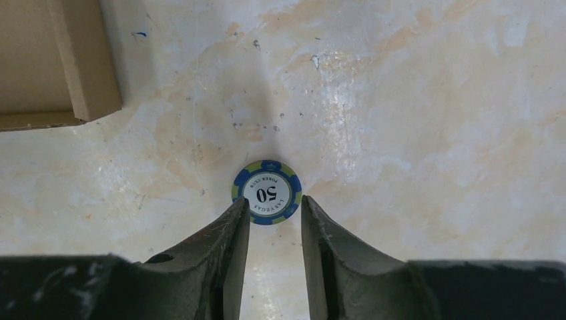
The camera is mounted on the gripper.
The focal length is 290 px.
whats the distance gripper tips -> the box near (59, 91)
Around 11.7 centimetres
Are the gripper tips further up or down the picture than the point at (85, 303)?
Up
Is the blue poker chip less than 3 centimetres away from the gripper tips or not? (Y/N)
Y
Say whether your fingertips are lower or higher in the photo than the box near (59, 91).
Lower
